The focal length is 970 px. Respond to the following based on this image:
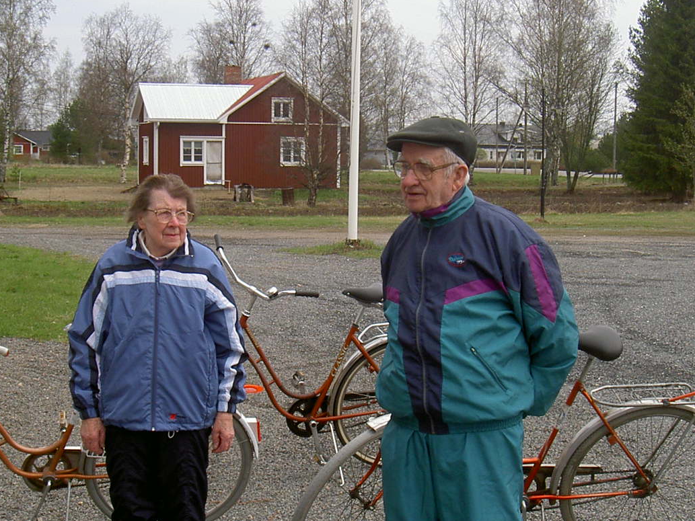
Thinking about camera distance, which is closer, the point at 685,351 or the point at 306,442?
the point at 306,442

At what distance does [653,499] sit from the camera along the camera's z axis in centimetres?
455

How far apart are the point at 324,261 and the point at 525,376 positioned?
14077mm

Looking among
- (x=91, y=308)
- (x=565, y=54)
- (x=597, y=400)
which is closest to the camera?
(x=91, y=308)

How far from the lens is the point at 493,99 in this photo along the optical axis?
55.7 m

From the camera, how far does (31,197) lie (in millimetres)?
39227

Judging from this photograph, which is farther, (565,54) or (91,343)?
(565,54)

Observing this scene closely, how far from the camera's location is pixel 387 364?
3176 millimetres

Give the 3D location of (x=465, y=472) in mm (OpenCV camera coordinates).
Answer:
(361, 651, 2982)

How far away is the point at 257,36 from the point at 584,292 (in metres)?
52.2

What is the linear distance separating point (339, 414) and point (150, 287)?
2.30m

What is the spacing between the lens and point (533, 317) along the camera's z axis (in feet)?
9.96

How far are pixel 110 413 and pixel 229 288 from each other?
2.18ft

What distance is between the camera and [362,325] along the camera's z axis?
10112 mm

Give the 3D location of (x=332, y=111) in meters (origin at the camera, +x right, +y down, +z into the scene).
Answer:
(-0.68, -6.79, 44.14)

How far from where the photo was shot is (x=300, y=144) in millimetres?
42327

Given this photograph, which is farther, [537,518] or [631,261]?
[631,261]

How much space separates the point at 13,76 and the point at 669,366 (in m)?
43.2

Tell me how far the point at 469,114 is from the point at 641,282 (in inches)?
1724

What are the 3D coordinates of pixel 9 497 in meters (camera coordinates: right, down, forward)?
(-1.77, 1.24, 5.01)

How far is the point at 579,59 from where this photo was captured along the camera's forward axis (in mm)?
50302

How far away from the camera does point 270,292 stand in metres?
5.43

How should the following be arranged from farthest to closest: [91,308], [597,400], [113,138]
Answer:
[113,138]
[597,400]
[91,308]
